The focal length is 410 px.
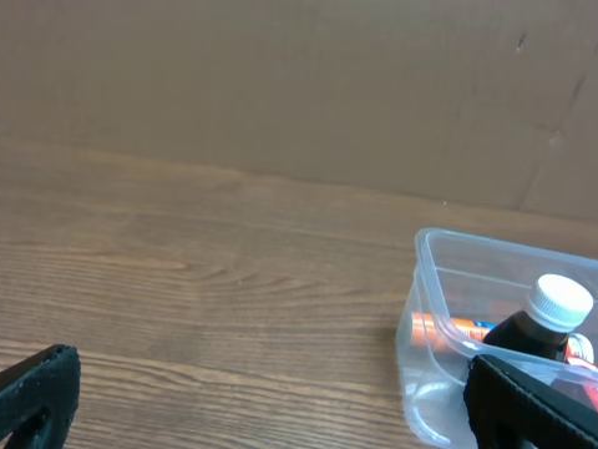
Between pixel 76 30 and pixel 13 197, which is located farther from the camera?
pixel 76 30

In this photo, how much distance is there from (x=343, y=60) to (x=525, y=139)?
28.3 cm

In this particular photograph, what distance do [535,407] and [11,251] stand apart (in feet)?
1.404

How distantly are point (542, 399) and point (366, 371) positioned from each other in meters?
0.259

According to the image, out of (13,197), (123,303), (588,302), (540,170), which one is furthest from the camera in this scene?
(540,170)

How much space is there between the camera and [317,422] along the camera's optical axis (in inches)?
10.69

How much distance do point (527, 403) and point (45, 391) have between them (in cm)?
9.3

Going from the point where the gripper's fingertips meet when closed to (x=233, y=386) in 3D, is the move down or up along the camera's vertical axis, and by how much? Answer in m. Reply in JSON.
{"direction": "down", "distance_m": 0.081}

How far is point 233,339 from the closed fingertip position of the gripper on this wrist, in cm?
23.8

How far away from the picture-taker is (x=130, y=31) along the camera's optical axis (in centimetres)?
50.8

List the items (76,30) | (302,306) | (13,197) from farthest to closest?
(76,30)
(13,197)
(302,306)

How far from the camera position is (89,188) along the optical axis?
48.8 cm

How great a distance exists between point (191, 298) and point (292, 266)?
0.114 meters

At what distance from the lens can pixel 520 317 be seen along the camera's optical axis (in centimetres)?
26.4

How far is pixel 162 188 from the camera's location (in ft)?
1.704

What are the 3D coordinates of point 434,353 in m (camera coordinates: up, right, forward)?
(-0.079, 0.082, 0.251)

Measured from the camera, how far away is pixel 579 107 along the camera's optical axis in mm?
570

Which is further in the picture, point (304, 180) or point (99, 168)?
point (304, 180)

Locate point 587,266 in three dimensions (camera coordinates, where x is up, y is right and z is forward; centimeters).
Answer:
(-3.1, 21.6, 31.6)

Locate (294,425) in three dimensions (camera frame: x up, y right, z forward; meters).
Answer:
(-0.133, -0.003, 0.267)

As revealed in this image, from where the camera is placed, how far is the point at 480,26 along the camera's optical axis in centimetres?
51.7

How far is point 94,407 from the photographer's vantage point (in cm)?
25.0

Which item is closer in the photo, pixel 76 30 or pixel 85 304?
pixel 85 304

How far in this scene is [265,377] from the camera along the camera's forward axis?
0.296 metres

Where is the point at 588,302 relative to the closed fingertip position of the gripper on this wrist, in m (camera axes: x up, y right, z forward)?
(-0.012, 0.177, 0.152)

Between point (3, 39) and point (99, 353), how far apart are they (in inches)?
18.76

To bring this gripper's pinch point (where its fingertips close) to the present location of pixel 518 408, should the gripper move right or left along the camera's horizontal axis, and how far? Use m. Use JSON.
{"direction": "right", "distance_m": 0.048}
